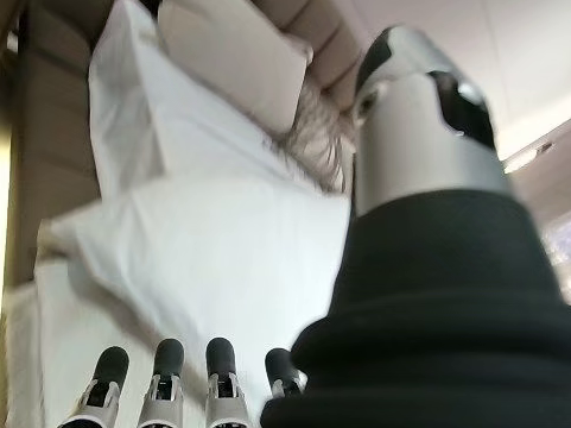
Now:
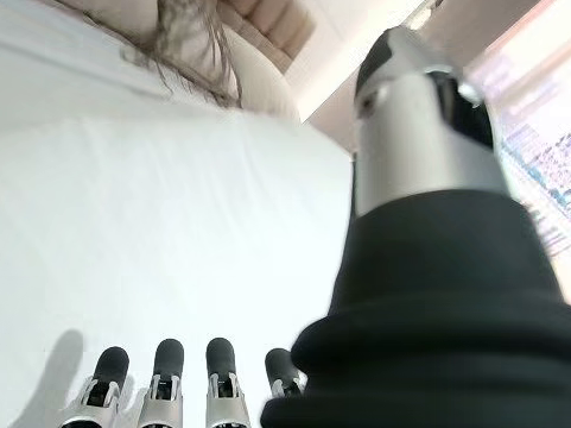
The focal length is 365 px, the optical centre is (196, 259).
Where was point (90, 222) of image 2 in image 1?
[263, 233]
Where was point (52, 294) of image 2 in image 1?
[246, 259]
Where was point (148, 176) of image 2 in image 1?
[292, 219]
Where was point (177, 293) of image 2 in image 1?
[304, 284]
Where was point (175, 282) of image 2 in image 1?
[303, 278]
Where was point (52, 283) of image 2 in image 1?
[246, 254]
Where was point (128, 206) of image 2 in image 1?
[282, 231]
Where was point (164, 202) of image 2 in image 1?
[300, 236]
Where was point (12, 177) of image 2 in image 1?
[228, 200]
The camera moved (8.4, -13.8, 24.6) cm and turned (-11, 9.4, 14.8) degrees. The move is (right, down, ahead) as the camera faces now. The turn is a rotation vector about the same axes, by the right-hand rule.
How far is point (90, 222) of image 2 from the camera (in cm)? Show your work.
Match in image 1: (263, 233)
Lens distortion: small
Without the rotation = (263, 233) rotated by (11, -9.4, -14.8) degrees = (186, 153)
Parallax in x = 186 - 90 = 96 px
Pixels from centre = 186 - 196 = -10 px
Depth = (focal length * move right - pixels from centre * move ahead) / parallax = (365 * 8.4 - (-10) * 24.6) / 96 = (3066 - (-246)) / 96 = 3312 / 96 = 34.5 cm
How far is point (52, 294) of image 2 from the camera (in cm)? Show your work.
Match in image 1: (246, 259)
Lens distortion: small
Without the rotation = (246, 259) rotated by (11, -9.4, -14.8) degrees = (176, 184)
Parallax in x = 176 - 52 = 124 px
Pixels from centre = 176 - 196 = -20 px
Depth = (focal length * move right - pixels from centre * move ahead) / parallax = (365 * 8.4 - (-20) * 24.6) / 124 = (3066 - (-492)) / 124 = 3558 / 124 = 28.7 cm
